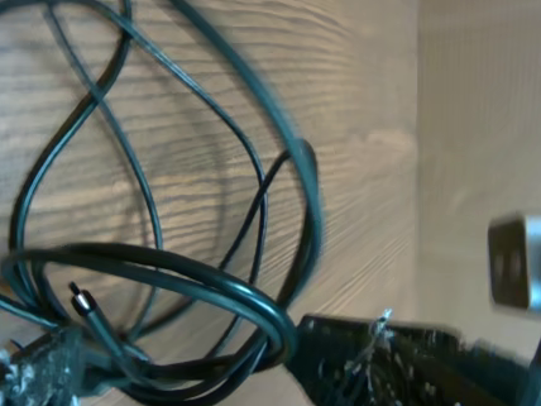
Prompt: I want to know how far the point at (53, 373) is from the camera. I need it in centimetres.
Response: About 7.8 centimetres

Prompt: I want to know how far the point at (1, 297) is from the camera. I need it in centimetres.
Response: About 15.3 centimetres

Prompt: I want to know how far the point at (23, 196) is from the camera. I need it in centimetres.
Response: About 16.3 centimetres

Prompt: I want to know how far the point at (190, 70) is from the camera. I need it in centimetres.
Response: About 24.6 centimetres

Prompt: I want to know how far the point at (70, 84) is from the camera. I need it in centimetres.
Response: About 17.9 centimetres

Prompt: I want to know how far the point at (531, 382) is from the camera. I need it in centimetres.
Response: About 13.8 centimetres

